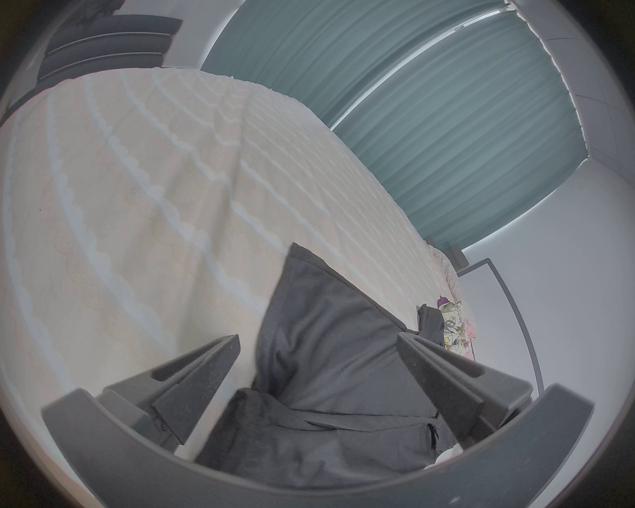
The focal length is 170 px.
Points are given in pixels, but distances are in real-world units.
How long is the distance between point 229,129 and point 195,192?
0.188m

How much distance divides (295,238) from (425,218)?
1732 mm

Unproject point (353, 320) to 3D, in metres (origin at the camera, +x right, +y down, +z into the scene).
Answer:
(0.049, 0.092, 0.225)

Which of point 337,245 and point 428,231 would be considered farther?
point 428,231

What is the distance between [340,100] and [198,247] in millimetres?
1598

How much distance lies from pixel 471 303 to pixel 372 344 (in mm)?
1551

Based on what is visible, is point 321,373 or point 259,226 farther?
point 259,226

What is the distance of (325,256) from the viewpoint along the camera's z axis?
26.7 centimetres

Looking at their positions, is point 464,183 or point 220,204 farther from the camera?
point 464,183

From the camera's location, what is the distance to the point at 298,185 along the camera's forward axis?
12.41 inches

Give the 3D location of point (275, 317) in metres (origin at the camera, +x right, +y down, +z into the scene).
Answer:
(-0.040, 0.061, 0.157)

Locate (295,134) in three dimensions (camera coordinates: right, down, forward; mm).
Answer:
(-68, -377, 472)

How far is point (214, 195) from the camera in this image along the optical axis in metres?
0.166

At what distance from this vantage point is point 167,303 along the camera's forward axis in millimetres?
100

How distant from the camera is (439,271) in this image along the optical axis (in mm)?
1044

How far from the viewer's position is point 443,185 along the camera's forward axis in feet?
4.194

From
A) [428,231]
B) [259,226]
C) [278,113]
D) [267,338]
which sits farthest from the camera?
[428,231]

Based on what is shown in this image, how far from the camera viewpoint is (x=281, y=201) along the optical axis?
0.254 metres

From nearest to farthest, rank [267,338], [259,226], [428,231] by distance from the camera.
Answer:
1. [267,338]
2. [259,226]
3. [428,231]

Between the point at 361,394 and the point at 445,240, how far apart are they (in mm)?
2000

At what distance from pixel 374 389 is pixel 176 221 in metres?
0.302

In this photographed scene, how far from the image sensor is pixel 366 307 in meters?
0.258

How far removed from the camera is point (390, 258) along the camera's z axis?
0.475 m
